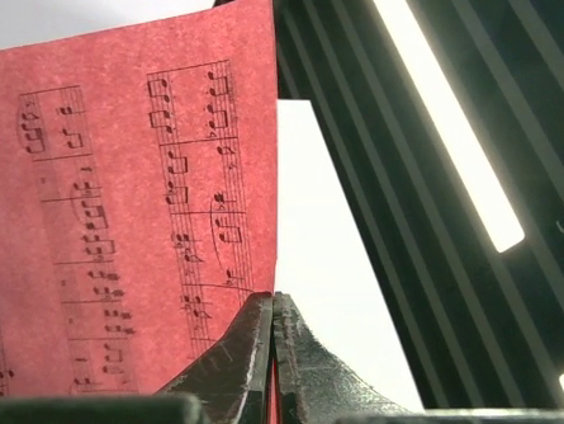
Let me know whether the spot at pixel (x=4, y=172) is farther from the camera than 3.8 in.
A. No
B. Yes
B
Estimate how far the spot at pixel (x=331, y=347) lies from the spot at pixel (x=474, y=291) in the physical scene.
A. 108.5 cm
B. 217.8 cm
A
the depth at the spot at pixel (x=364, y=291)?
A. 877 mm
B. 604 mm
A
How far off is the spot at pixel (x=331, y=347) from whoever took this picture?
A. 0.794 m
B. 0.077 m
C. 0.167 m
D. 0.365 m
A
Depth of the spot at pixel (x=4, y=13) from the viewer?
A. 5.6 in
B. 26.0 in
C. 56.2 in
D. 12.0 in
B
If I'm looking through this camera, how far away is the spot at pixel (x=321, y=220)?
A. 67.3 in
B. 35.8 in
B
